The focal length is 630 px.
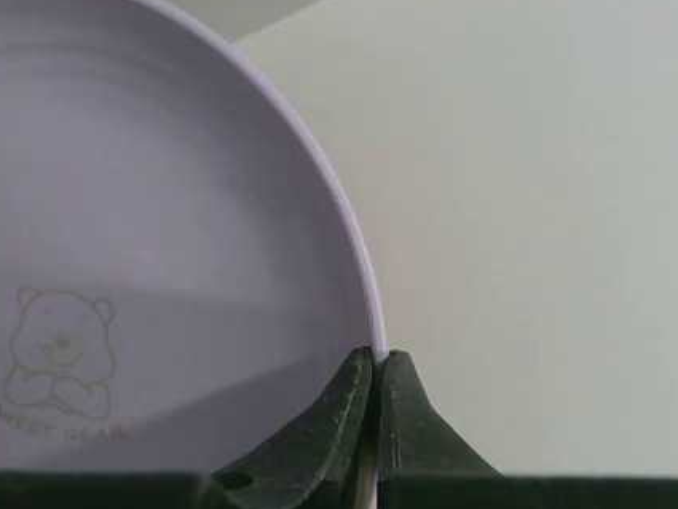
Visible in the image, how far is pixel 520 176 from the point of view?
539 mm

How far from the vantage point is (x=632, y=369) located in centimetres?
52.1

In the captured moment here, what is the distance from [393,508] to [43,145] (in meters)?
0.183

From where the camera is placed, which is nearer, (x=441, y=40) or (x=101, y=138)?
(x=101, y=138)

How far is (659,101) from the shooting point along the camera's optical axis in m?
0.497

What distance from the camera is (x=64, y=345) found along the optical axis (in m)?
0.193

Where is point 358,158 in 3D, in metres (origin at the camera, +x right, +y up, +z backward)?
(0.019, 0.088, -0.587)

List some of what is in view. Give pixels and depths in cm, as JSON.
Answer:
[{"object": "lavender plate", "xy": [86, 227], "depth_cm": 18.8}]

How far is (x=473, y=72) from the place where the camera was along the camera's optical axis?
546mm

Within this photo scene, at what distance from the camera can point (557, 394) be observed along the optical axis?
0.545 m

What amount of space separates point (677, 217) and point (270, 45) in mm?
397

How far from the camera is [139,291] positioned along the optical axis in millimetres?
185

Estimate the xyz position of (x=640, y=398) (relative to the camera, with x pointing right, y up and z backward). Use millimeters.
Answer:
(264, -126, -521)

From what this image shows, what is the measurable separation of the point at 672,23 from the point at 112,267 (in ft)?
1.603

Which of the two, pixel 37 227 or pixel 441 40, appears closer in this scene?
pixel 37 227

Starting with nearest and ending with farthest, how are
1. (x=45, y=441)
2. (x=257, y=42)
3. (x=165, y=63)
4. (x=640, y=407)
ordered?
1. (x=165, y=63)
2. (x=45, y=441)
3. (x=640, y=407)
4. (x=257, y=42)

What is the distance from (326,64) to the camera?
0.589 metres

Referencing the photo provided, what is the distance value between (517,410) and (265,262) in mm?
448
